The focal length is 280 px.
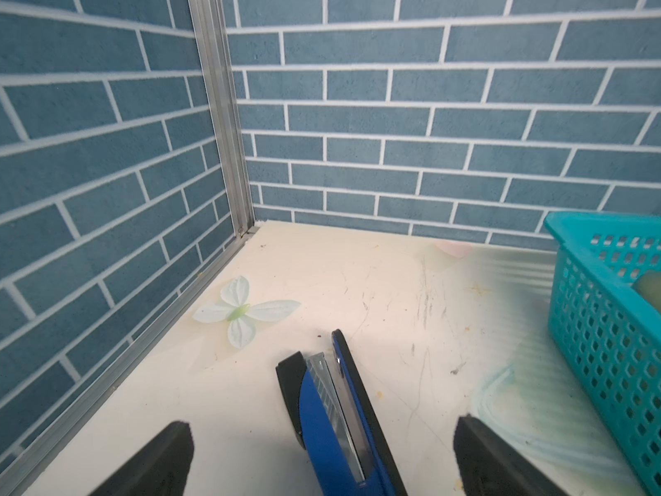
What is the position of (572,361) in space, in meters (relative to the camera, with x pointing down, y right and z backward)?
(0.093, 0.211, -0.242)

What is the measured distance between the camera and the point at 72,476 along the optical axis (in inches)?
6.99

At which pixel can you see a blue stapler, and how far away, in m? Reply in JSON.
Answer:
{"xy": [335, 408], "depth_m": 0.196}

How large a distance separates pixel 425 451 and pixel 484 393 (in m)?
0.075

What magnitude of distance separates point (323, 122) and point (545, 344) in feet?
1.288

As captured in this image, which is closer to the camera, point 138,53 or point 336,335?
point 336,335

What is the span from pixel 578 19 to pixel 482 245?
256 millimetres

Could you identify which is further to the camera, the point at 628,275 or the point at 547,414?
the point at 628,275

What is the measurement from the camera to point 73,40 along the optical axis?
251mm

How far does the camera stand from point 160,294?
37.4 cm

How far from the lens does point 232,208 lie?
515mm

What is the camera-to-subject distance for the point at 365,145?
44.9 cm

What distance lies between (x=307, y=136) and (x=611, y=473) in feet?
1.566

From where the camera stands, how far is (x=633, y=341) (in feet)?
0.576

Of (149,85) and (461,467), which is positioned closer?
(461,467)

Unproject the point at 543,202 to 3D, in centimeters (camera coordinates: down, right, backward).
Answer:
(-6.1, 31.6, -42.4)

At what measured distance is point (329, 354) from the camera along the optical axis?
0.857 feet

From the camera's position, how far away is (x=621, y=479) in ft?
0.596
